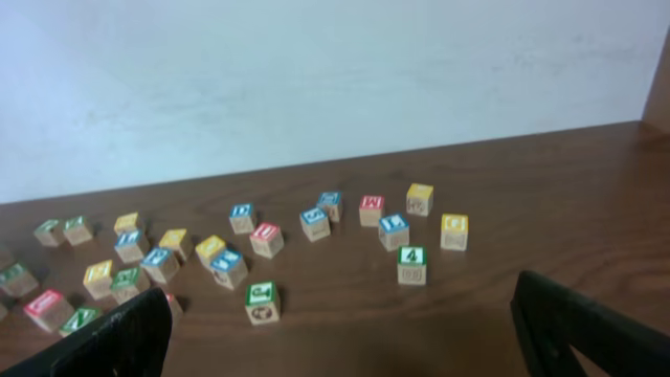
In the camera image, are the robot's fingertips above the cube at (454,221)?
no
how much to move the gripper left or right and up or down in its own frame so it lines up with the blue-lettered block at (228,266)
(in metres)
left by 0.122m and down by 0.178m
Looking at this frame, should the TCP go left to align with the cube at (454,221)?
no
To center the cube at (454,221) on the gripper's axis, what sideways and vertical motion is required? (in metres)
right by 0.147m and down by 0.137m
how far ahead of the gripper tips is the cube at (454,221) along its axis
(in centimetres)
28.5cm
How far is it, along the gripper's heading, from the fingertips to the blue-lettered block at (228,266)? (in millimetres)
250mm
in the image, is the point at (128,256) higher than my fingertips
yes
